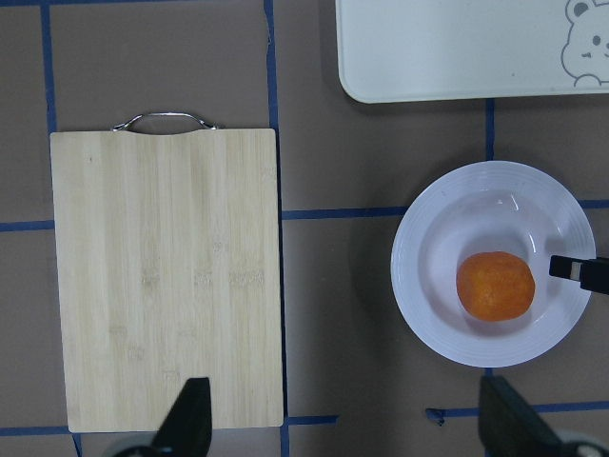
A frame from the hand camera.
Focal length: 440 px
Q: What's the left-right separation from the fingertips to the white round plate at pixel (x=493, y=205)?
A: Around 19.1 cm to the right.
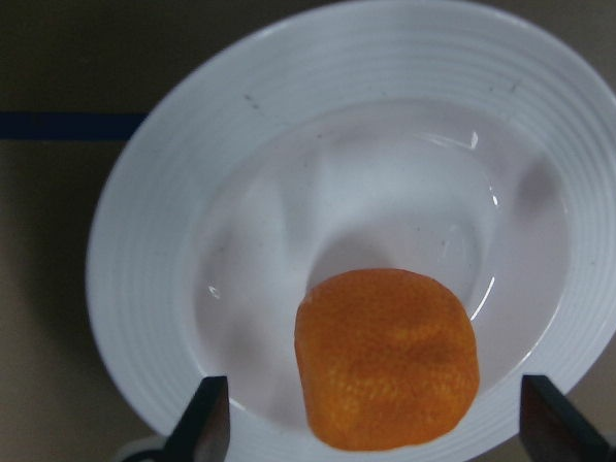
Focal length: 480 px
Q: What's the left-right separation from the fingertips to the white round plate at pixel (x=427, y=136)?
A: Around 2.8 cm to the right.
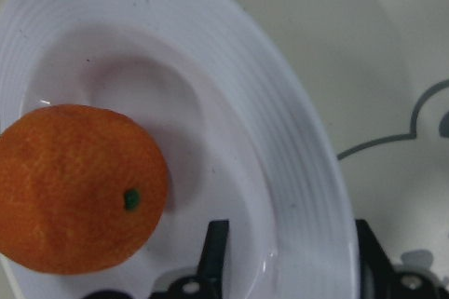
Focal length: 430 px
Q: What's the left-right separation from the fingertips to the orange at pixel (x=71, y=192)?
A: Around 7.9 cm to the left.
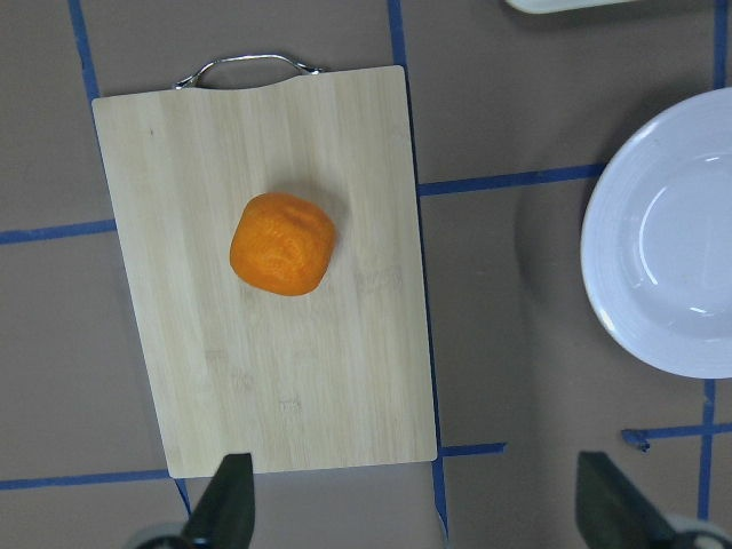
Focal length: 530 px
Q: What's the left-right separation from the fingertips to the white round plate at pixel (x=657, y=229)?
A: Around 21.6 cm to the right.
